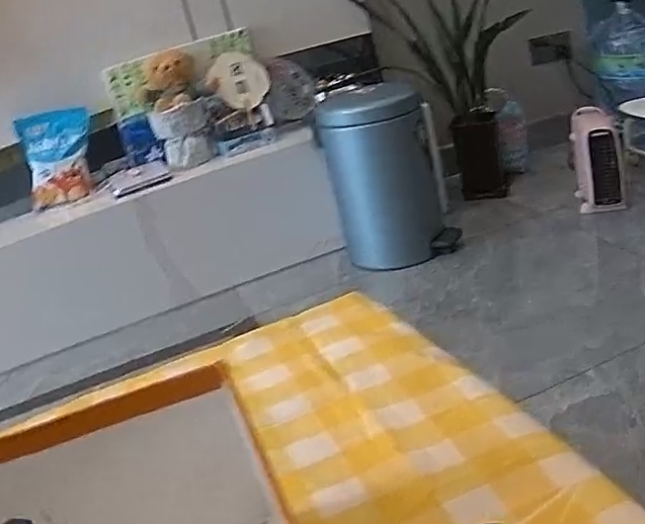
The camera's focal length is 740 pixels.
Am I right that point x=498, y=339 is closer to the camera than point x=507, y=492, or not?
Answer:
No
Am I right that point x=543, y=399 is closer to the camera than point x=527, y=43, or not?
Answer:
Yes
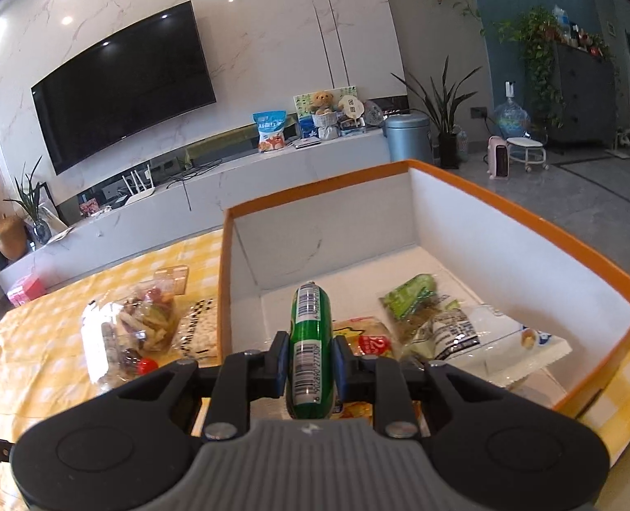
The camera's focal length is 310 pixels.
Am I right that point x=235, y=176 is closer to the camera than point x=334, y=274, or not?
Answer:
No
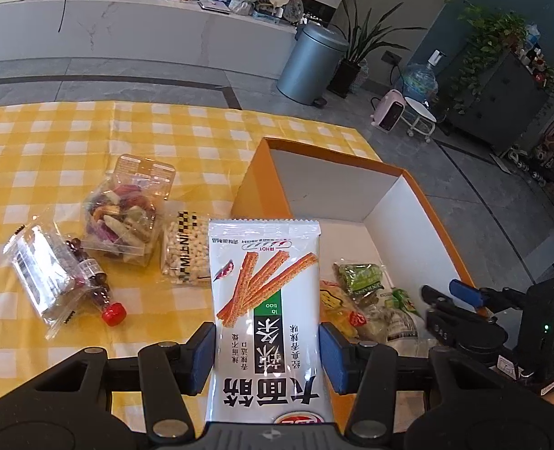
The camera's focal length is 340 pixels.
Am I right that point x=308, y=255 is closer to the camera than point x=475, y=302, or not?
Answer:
Yes
